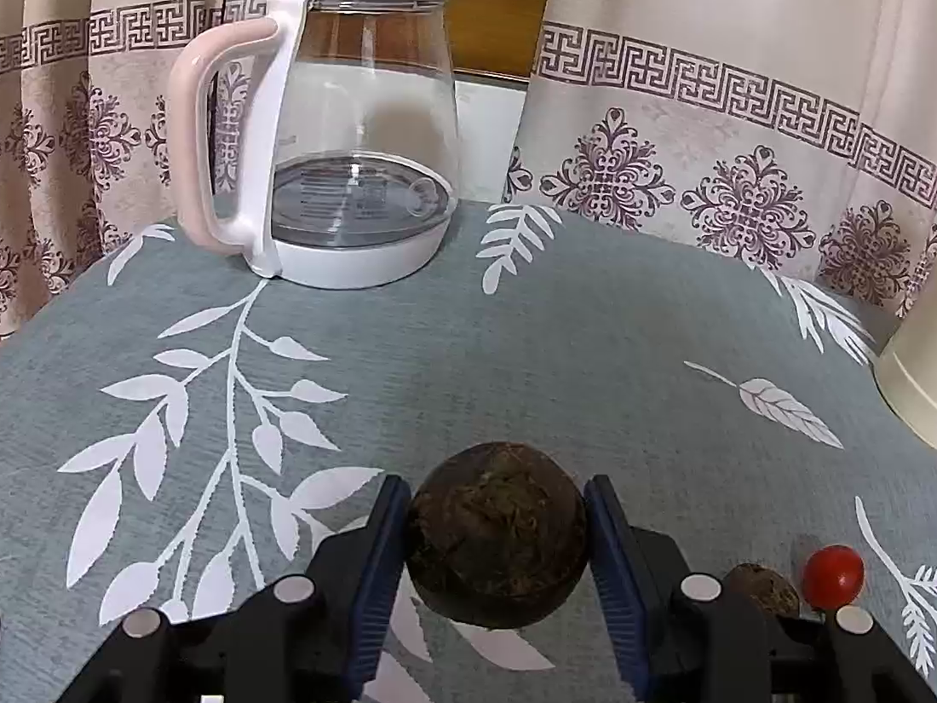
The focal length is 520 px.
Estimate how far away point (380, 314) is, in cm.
29.4
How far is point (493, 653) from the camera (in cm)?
15.6
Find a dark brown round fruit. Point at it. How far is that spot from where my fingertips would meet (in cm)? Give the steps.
Where the fingertips would meet: at (492, 496), depth ≈ 13.1 cm
Dark brown round fruit: at (496, 522), depth ≈ 10.1 cm
Ahead = object depth − fingertip depth = 10.1 − 13.1 = -3.0 cm
Right of the fingertips ≈ 0.1 cm
Down from the fingertips ≈ -0.2 cm
Straight-line distance = √(ahead² + right² + down²) = √((-3.0)² + 0.1² + (-0.2)²) = 3.0 cm
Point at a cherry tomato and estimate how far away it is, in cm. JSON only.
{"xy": [831, 580], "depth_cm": 17.2}
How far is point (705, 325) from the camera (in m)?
0.342
